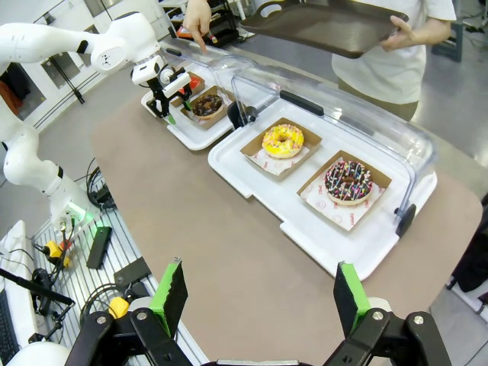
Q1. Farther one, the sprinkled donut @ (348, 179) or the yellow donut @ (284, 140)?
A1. Farther: the yellow donut

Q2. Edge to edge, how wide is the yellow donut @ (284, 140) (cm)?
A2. That'd be about 9.0 cm.

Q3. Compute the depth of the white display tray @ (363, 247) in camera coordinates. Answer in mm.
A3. Estimated at 447 mm.

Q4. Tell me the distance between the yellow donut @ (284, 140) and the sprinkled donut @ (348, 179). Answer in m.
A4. Roughly 0.189 m in a straight line.

